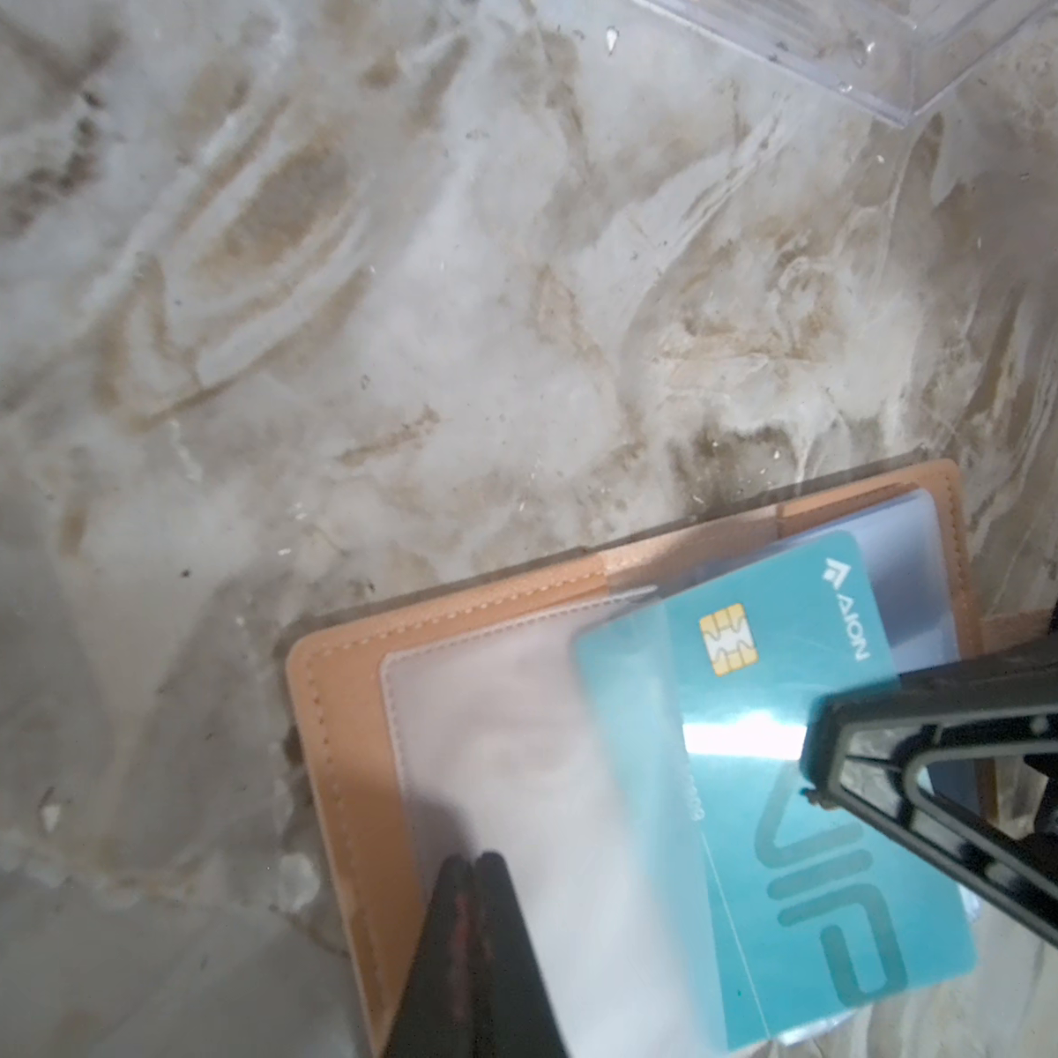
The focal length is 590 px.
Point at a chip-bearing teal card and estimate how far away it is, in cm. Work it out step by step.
Position in the image: (814, 920)
Opposite edges: (708, 582), (856, 1006)
Apparent span = sqrt((856 - 708)^2 + (1006 - 582)^2) = 449 px
Real span: about 8.4 cm
Depth = focal length * real span / apparent span = 590 * 8.4 / 449 = 11.0 cm
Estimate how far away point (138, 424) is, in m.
0.085
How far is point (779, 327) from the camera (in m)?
0.131
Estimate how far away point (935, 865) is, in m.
0.107
